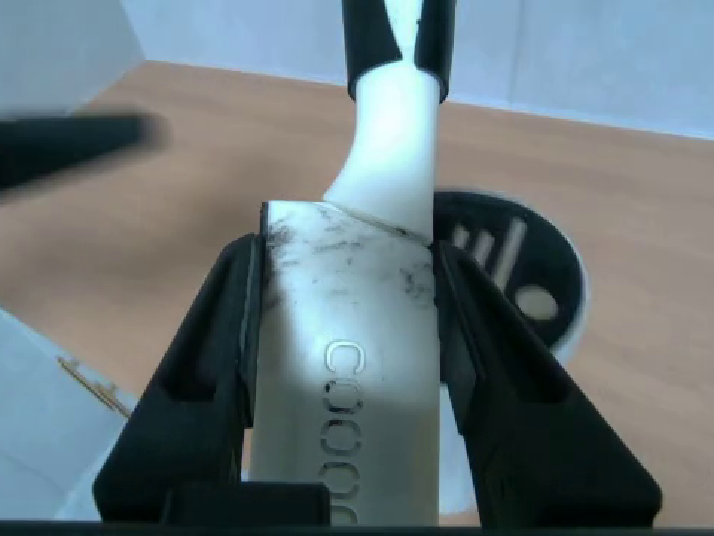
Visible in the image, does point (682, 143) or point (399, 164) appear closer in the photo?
point (399, 164)

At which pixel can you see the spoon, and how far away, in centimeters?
[348,343], 12.0 centimeters

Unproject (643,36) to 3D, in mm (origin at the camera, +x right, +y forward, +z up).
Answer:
(312, 556, 254)

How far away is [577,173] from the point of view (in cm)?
62.4

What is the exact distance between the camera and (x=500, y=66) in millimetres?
655

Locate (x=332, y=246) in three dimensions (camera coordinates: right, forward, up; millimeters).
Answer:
(-7, 129, 6)

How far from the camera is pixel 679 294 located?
1.645 ft

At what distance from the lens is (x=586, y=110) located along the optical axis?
64.3 cm

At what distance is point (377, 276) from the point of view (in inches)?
5.02

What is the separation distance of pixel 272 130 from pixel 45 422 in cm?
83.2

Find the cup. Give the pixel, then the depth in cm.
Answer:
(521,276), 27.8 cm

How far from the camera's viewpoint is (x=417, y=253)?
132 millimetres

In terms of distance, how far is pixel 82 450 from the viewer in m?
1.132

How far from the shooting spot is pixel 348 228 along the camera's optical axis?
131mm

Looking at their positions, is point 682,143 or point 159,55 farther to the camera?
point 159,55

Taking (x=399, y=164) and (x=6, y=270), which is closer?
(x=399, y=164)

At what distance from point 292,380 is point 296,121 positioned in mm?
761

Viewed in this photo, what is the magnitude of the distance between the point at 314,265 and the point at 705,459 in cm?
41.5

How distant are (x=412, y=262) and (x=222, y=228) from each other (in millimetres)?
574
